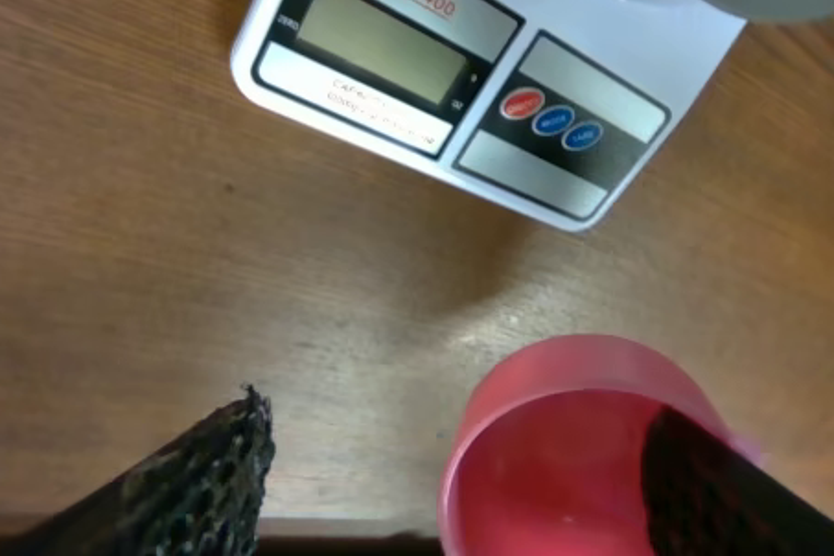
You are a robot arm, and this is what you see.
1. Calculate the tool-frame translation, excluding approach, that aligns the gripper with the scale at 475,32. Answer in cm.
Move the gripper 0.3 cm right and 4.4 cm up.
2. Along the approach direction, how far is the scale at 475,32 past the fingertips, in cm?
12.4 cm.
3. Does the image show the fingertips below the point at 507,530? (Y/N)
N.
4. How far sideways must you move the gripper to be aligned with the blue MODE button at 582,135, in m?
Just about 0.043 m right.
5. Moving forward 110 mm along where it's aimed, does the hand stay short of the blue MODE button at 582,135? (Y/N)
Y
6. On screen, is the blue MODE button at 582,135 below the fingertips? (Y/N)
N.
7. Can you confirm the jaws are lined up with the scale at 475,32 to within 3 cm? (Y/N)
N
